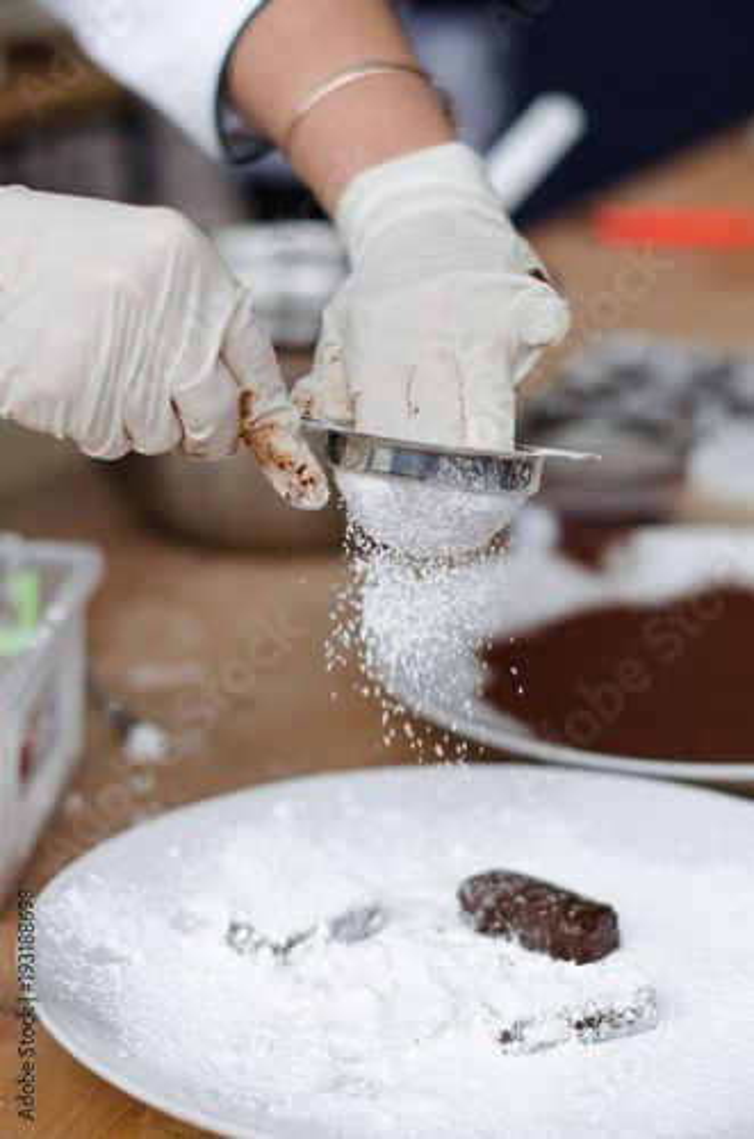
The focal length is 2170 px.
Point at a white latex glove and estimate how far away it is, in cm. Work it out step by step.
Location: (431, 306)
Edge pixels: (422, 440), (443, 144)
Size in pixels = √((443 − 422)² + (440 − 144)²) = 297 px
Physical size ≈ 12.0 cm
Depth = focal length × physical size / size in pixels = 2170 × 12.0 / 297 = 87.7 cm
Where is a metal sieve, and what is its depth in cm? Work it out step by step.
Location: (431, 488)
Edge pixels: (335, 477), (597, 456)
Size in pixels = √((597 − 335)² + (477 − 456)²) = 263 px
Physical size ≈ 9.9 cm
Depth = focal length × physical size / size in pixels = 2170 × 9.9 / 263 = 81.7 cm
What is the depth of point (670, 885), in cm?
86.4
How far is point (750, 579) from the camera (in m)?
1.07
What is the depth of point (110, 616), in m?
1.12
